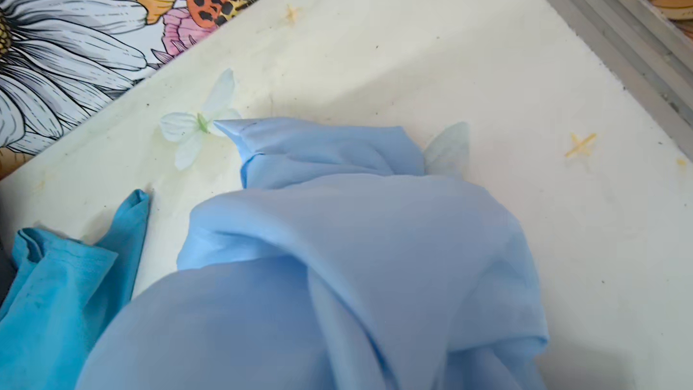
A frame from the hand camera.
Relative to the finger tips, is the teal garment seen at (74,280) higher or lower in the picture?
Higher
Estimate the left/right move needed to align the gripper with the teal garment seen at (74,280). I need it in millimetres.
255 mm to the left
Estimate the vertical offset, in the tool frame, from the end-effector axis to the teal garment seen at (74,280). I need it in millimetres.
110 mm down
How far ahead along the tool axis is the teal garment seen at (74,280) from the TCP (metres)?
Approximately 0.151 m
